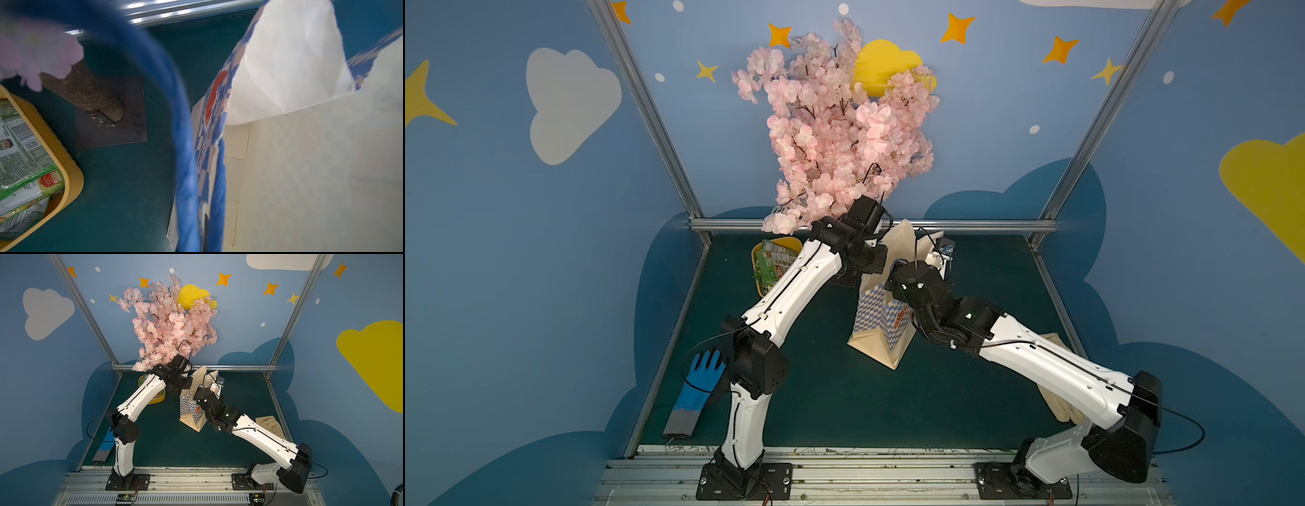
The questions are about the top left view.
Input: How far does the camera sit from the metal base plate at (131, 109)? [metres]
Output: 0.310 m
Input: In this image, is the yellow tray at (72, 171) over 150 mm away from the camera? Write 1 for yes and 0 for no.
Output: 1
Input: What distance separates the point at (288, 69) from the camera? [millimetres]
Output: 79 mm
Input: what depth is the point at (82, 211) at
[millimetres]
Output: 281 mm
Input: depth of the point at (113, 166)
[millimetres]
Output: 297 mm
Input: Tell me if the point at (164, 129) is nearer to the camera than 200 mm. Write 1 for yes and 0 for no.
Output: 0
